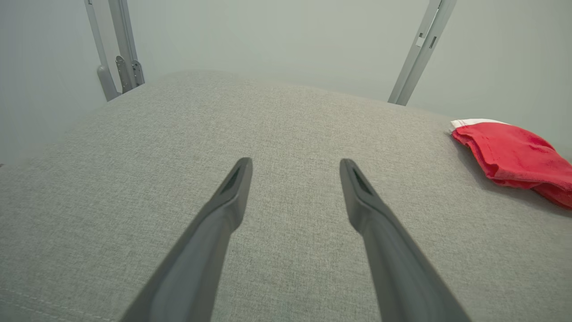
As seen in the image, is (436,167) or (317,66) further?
(317,66)

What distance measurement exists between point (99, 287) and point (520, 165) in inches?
17.68

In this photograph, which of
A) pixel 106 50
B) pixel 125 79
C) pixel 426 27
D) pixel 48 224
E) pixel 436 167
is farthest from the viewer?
pixel 125 79

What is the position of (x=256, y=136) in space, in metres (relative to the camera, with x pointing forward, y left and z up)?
(0.286, 0.039, 0.022)

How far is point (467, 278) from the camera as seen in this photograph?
7.19 inches

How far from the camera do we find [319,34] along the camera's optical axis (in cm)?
69.5

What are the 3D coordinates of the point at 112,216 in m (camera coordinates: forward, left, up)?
(0.182, 0.150, -0.055)

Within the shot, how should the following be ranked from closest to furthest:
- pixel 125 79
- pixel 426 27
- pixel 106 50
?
1. pixel 426 27
2. pixel 106 50
3. pixel 125 79

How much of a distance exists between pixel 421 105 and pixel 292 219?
79.8 centimetres

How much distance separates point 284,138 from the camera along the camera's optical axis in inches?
11.46

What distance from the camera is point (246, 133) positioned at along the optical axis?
11.41 inches

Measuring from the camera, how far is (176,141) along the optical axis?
259mm

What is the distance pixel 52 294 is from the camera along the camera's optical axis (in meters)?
0.139

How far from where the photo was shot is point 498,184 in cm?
27.0

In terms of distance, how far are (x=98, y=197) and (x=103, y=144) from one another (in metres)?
0.082

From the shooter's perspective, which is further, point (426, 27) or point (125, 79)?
point (125, 79)

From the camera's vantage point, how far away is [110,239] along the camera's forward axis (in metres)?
0.168

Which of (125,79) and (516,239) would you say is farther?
(125,79)

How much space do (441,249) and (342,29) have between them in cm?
68.0

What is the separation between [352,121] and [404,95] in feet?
1.798

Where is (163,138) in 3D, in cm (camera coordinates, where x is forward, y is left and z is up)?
(26.2, 15.0, 1.8)

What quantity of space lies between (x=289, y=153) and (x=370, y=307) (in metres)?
0.170

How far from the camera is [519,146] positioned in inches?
11.04
